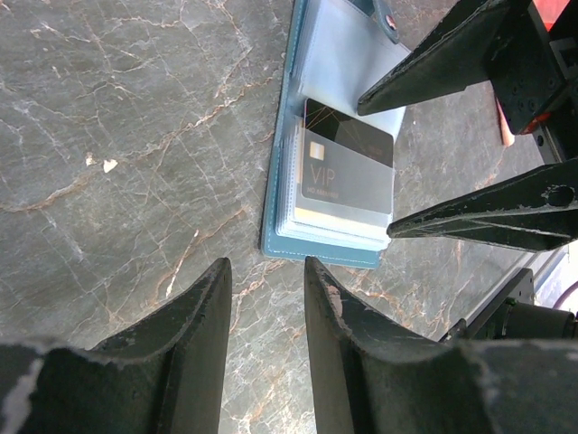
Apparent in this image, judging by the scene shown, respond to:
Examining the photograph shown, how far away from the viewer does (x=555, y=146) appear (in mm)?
202

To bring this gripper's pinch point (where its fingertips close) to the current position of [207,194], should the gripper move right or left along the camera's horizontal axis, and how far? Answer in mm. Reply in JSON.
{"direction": "left", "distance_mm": 30}

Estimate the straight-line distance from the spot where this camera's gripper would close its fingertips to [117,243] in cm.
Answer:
6.2

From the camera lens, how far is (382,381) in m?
0.05

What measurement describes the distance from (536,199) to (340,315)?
11.1 cm

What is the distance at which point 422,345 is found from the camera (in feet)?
0.23

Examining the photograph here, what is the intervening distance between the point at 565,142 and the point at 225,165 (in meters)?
0.17

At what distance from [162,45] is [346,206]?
127mm

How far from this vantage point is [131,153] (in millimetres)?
158

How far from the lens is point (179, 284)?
0.18m

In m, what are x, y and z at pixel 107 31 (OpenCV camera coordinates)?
(-0.071, -0.073, 0.150)

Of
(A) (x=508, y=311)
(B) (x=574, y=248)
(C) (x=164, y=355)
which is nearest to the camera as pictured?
(C) (x=164, y=355)

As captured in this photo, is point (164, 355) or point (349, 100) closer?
point (164, 355)

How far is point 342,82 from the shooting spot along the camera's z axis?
8.88 inches

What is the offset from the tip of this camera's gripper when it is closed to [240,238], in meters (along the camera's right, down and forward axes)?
(-0.016, -0.008, 0.049)

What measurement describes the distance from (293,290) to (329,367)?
0.14 m

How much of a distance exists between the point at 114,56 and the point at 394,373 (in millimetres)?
157

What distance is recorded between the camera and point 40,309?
0.452 ft

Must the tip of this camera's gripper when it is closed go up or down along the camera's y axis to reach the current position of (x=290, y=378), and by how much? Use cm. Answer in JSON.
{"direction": "down", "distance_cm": 7.5}

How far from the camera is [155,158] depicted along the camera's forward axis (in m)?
0.17

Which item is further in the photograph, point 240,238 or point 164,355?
point 240,238

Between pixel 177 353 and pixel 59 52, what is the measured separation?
128mm

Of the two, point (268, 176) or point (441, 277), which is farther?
point (441, 277)

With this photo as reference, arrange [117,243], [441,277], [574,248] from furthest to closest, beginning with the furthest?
[574,248] > [441,277] > [117,243]

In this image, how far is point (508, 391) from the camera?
32 mm

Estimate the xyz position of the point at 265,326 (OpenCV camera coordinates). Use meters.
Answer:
(-0.013, 0.060, 0.213)

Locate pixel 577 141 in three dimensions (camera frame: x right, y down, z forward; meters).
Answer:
(0.141, -0.037, 0.196)
